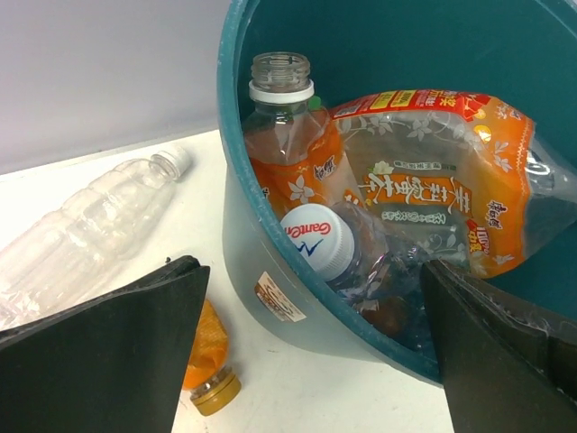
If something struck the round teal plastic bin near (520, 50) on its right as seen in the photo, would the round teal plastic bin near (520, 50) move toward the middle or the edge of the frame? The middle
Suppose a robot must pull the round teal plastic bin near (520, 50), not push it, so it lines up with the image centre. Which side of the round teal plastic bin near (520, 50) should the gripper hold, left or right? Left
